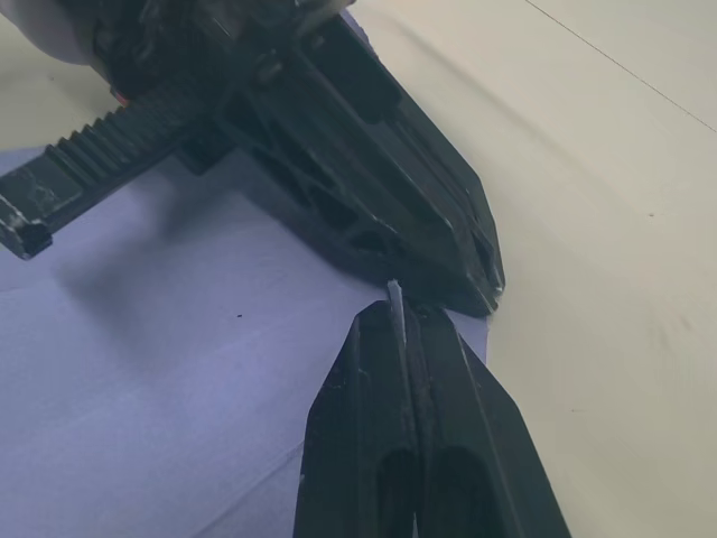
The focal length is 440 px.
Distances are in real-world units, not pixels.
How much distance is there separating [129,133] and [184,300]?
36 millimetres

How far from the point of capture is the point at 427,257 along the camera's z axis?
9.1cm

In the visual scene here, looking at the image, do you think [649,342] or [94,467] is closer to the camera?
[94,467]

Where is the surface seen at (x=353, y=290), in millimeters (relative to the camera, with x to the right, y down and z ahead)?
(-1, 6, 106)

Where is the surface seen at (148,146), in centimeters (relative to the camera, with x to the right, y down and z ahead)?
(-4.0, -2.3, 8.3)

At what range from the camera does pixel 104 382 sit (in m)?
0.09

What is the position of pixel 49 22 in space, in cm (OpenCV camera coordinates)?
(-6.6, -5.2, 9.2)

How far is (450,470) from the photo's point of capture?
2.23 inches

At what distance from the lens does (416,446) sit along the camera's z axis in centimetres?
5.8

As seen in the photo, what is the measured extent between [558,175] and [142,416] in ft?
0.48

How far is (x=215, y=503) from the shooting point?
7.7 centimetres

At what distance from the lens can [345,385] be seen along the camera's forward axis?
2.65 inches

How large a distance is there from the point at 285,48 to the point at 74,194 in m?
0.05

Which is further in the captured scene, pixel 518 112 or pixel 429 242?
pixel 518 112

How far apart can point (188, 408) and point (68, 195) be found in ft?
0.15

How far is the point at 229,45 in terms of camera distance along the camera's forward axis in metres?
0.08

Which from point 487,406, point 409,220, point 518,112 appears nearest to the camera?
point 487,406

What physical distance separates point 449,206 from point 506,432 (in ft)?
0.15

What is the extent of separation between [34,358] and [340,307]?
63mm

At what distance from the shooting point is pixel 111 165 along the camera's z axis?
79 mm

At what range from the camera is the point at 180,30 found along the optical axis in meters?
0.08

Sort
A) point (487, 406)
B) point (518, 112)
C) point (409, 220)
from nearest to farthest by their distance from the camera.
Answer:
point (487, 406)
point (409, 220)
point (518, 112)

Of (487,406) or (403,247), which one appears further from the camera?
(403,247)
